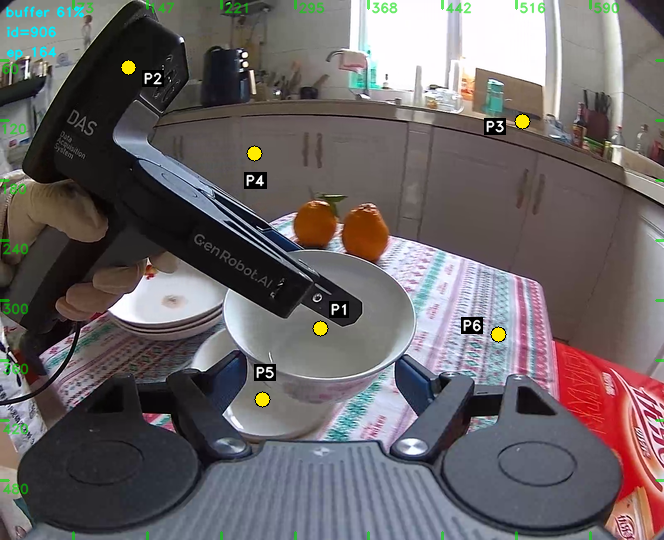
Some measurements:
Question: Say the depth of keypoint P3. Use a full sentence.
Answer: The camera depth at keypoint P3 is 102.5 centimetres.

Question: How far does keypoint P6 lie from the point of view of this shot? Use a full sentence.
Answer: The camera is separated from keypoint P6 by 36.6 centimetres.

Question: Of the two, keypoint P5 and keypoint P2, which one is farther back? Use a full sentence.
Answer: Comparing how far keypoint P5 and keypoint P2 are from the camera, the farther is keypoint P5.

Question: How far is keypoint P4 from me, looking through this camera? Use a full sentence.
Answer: The depth of keypoint P4 is 128.2 centimetres.

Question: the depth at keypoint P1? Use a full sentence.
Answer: In this image, the depth of keypoint P1 is roughly 18.8 centimetres.

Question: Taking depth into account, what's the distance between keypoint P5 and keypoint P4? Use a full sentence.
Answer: The vector from keypoint P5 to keypoint P4 has a length of 126.3 centimetres.

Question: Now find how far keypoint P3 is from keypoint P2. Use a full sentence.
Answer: The distance separating keypoint P2 and keypoint P3 is roughly 150.6 centimetres.

